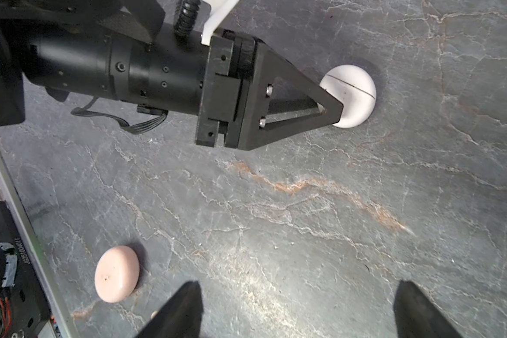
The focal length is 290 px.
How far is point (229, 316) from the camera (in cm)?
25.4
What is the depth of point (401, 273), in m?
0.214
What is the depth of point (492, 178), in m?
0.207
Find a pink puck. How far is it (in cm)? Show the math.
Position in the image: (117, 268)
Endpoints: (95, 274), (138, 274)
Size in the image = 138 - 95 = 43 px
Real size ≈ 4.5 cm
Depth = focal length * real size / size in the image = 290 * 4.5 / 43 = 30.3 cm
